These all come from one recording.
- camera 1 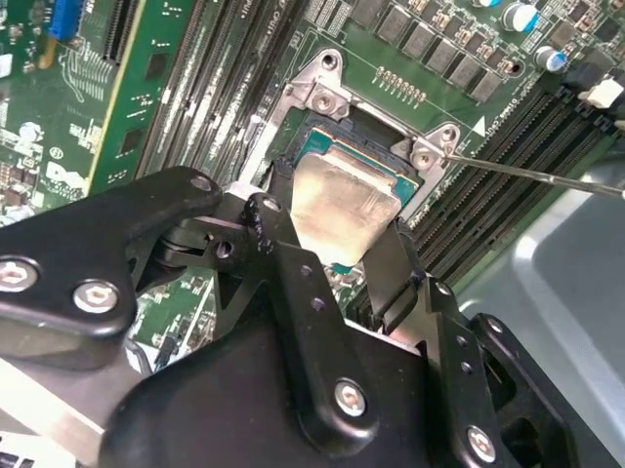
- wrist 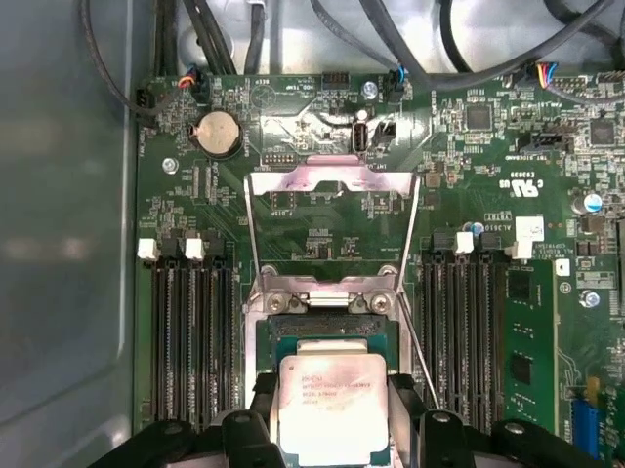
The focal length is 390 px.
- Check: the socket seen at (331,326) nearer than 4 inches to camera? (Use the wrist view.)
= No.
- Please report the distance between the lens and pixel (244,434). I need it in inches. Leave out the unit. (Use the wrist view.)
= 3.9
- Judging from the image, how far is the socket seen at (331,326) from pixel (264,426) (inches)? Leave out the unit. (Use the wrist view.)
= 2.5
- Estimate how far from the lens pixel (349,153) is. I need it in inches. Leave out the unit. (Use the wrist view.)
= 7.1
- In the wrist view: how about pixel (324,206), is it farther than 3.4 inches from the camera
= Yes.
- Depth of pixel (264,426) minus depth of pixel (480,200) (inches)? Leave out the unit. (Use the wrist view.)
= -2.9
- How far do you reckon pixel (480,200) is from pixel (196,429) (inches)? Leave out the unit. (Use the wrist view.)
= 6.6
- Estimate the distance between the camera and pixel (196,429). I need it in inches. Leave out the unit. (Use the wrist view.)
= 6.9
